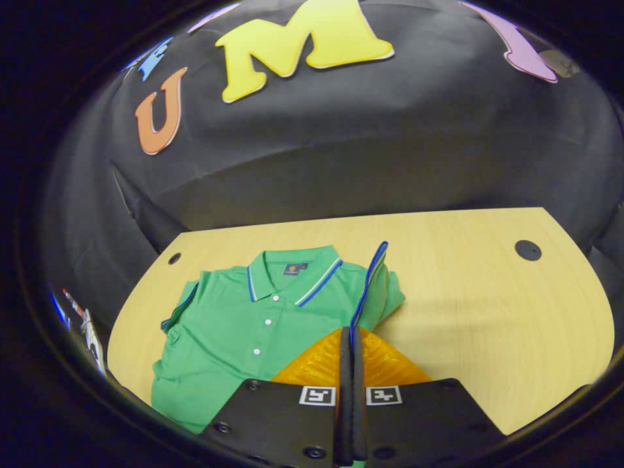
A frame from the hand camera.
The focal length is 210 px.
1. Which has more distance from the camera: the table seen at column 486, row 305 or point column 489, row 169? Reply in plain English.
In this photo, of point column 489, row 169 and the table seen at column 486, row 305, the more distant one is point column 489, row 169.
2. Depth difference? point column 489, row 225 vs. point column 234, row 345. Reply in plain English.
The extra depth of point column 489, row 225 over point column 234, row 345 is 4.2 centimetres.
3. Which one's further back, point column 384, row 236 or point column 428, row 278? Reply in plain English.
Out of point column 384, row 236 and point column 428, row 278, the one further from the camera is point column 384, row 236.
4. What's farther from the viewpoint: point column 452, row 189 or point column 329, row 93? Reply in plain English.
Comparing how far point column 452, row 189 and point column 329, row 93 are from the camera, the farther is point column 452, row 189.
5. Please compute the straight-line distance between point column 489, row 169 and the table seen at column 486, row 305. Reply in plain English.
The straight-line distance between point column 489, row 169 and the table seen at column 486, row 305 is 29.3 centimetres.
